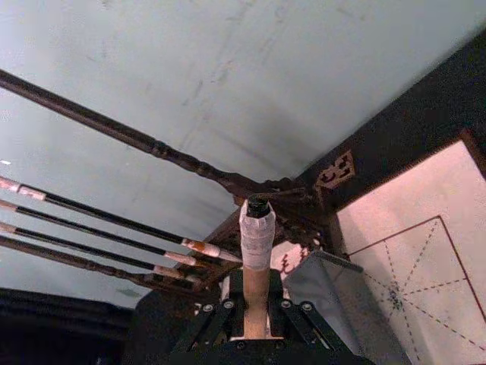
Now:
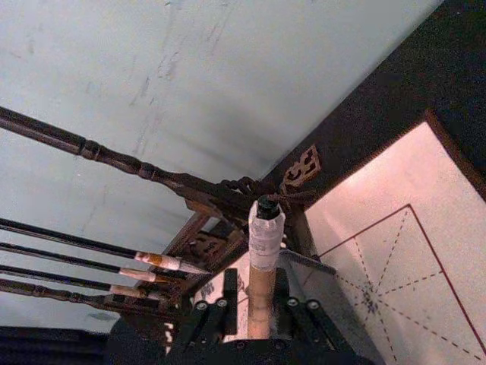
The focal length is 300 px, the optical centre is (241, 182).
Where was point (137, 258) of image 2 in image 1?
[184, 243]
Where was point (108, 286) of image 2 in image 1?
[152, 266]
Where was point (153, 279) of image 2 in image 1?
[193, 263]
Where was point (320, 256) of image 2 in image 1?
[349, 255]
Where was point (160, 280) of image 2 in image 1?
[200, 264]
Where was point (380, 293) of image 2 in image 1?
[406, 292]
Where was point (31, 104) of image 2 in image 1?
[96, 100]
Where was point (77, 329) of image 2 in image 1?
[105, 302]
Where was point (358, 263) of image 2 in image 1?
[386, 264]
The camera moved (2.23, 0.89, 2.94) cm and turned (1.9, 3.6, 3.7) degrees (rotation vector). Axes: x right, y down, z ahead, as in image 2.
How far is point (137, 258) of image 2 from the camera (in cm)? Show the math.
Same point in image 1: (184, 243)
Lens distortion: small
With the camera's turn undone = (184, 243) rotated by (-1.9, -3.6, -3.7) degrees = (168, 259)
Shift in x = 168 - 137 = 31 px
Pixels from centre = 168 - 241 = -73 px
Depth = (focal length * move right - pixels from centre * move ahead) / shift = (300 * 2.23 - (-73) * 2.94) / 31 = (669 - (-214.62)) / 31 = 883.62 / 31 = 28.5 cm
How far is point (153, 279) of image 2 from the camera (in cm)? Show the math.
Same point in image 1: (193, 263)
Lens distortion: small
With the camera's turn undone = (193, 263) rotated by (-1.9, -3.6, -3.7) degrees = (179, 278)
Shift in x = 179 - 153 = 26 px
Pixels from centre = 179 - 241 = -62 px
Depth = (focal length * move right - pixels from centre * move ahead) / shift = (300 * 2.23 - (-62) * 2.94) / 26 = (669 - (-182.28)) / 26 = 851.28 / 26 = 32.7 cm
